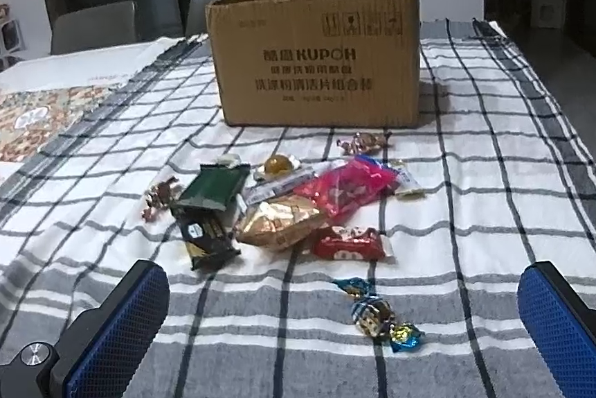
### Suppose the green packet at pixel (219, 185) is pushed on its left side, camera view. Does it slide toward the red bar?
yes

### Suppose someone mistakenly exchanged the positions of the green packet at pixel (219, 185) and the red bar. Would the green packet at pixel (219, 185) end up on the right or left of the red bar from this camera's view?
right

